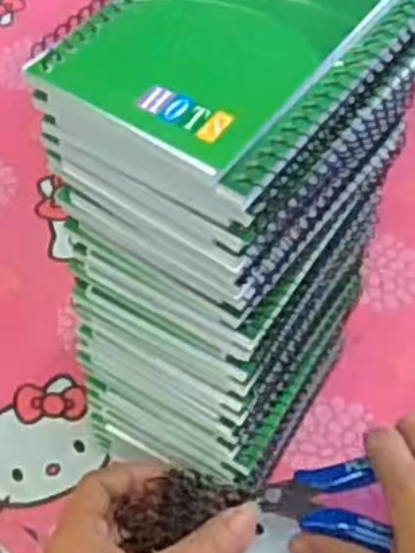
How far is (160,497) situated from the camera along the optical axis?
443mm

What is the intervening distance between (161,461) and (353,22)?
249 mm

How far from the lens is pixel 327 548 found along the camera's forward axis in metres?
0.429

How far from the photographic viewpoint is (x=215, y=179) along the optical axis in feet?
0.897

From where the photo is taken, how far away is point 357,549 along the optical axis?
421mm

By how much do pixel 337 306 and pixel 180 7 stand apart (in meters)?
0.205

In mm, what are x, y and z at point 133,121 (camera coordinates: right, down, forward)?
(-24, -49, 283)

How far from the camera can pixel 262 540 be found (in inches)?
19.31

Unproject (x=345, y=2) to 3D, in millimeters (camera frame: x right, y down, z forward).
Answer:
(48, -96, 314)

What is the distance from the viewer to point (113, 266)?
37.2 cm

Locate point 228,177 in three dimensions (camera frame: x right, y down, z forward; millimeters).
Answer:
(6, -30, 274)

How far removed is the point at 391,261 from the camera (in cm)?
60.2

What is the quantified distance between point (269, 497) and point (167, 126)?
229 millimetres

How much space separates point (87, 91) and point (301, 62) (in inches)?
2.80

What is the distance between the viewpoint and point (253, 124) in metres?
0.282

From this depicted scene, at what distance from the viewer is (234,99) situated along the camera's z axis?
0.287 metres
